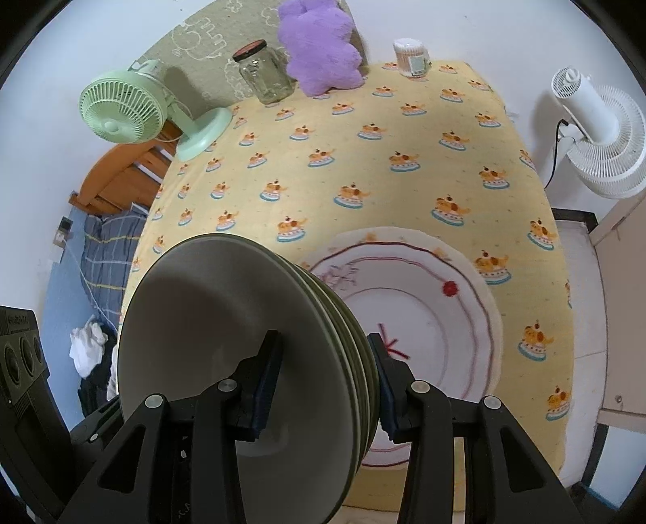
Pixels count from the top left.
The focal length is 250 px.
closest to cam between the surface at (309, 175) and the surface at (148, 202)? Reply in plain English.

Of the surface at (148, 202) and the surface at (309, 175), the one nearer the lens is the surface at (309, 175).

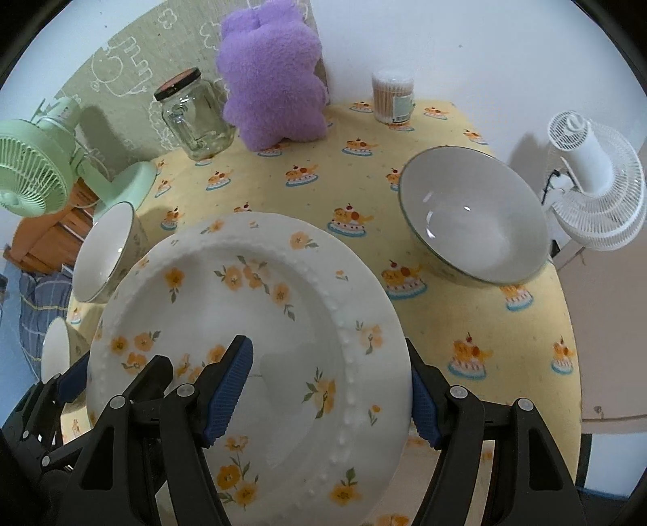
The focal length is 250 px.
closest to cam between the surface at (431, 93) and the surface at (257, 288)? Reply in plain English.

Of the surface at (257, 288) and the surface at (431, 93), the one nearer the lens is the surface at (257, 288).

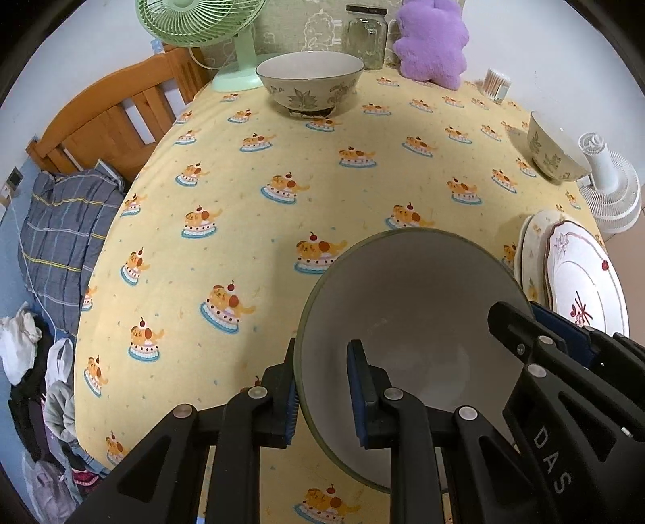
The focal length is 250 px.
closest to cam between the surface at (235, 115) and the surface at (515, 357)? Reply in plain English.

Of the surface at (515, 357) and the surface at (235, 115), the one nearer the lens is the surface at (515, 357).

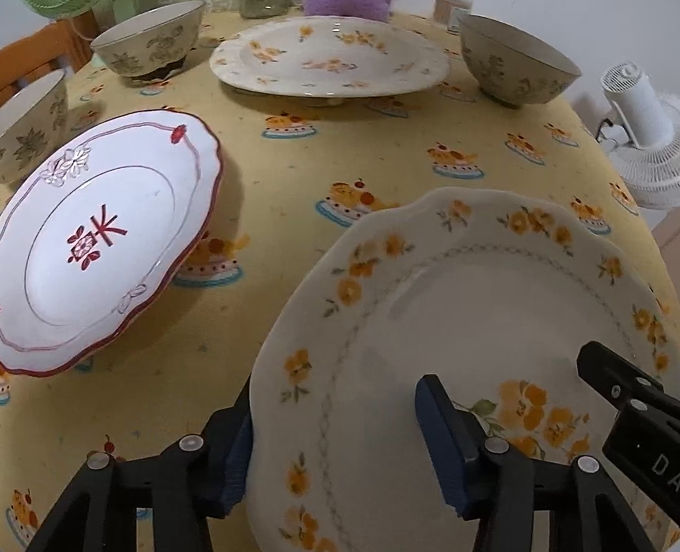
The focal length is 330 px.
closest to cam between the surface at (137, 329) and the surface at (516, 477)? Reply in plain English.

Of the surface at (516, 477) and the surface at (137, 329), the one nearer the lens is the surface at (516, 477).

